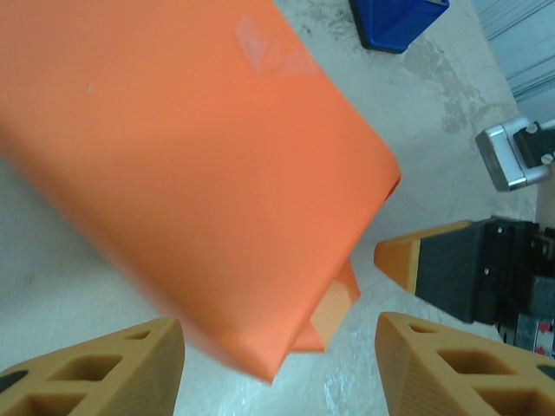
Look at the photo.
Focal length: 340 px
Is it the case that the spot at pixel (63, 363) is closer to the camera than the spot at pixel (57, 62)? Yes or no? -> yes
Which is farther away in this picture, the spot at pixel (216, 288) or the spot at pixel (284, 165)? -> the spot at pixel (284, 165)
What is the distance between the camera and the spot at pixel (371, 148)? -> 0.196 metres
